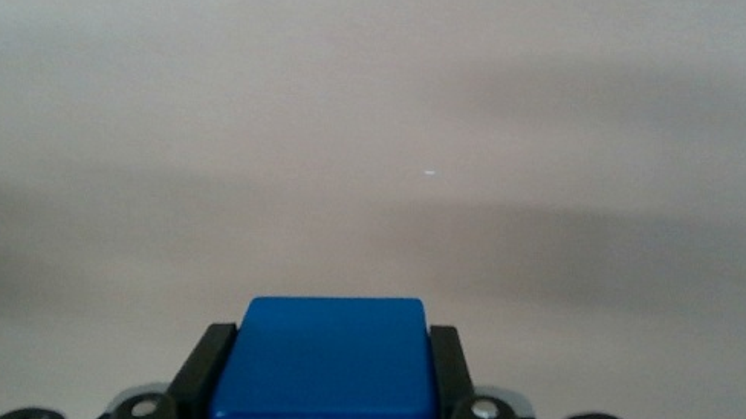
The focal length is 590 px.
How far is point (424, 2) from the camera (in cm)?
32.6
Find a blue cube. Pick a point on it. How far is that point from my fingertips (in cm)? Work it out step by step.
Where the fingertips would meet: at (336, 358), depth: about 16.4 cm
Blue cube: at (324, 393), depth: about 12.3 cm
Forward = object depth - fingertip depth = 12.3 - 16.4 = -4.1 cm
Right of the fingertips: about 0.0 cm
Down from the fingertips: about -0.7 cm
Distance = sqrt(forward^2 + right^2 + down^2) = sqrt((-4.1)^2 + 0.0^2 + (-0.7)^2) = 4.2 cm
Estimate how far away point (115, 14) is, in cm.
34.8
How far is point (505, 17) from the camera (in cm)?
32.3
